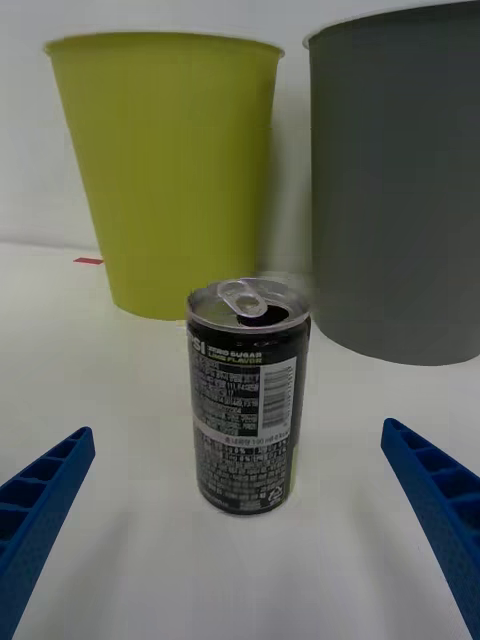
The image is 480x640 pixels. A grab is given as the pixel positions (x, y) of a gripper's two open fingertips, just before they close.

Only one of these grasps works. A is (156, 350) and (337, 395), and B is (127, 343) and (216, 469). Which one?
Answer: A

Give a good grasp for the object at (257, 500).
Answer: [[164, 358], [331, 363]]

